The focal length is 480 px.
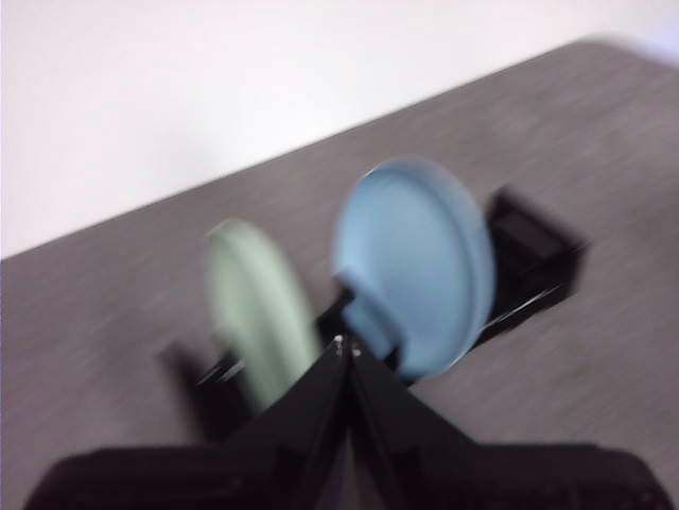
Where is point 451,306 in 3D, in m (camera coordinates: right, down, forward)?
(0.094, 0.046, 0.436)

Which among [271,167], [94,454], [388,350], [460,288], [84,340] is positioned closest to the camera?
[94,454]

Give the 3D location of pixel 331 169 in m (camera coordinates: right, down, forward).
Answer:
(-0.025, -0.135, 0.754)

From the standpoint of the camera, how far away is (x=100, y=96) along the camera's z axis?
624mm

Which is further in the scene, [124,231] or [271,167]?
[271,167]

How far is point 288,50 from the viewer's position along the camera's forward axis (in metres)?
0.714

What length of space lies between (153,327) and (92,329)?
74mm

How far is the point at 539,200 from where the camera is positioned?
0.653m

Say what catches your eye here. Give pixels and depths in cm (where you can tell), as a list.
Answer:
- rack (530, 250): 50.7 cm
- green plate (260, 312)

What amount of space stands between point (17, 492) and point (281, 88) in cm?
59.8

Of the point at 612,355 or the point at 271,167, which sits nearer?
the point at 612,355

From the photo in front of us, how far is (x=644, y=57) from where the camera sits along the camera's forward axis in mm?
907

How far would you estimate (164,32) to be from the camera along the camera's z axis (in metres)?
0.621

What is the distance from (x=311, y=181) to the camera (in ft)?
2.424

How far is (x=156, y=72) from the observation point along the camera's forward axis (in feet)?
2.107

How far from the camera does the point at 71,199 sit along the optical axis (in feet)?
2.227

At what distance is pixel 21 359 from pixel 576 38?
1121 mm

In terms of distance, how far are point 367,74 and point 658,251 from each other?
1.653ft
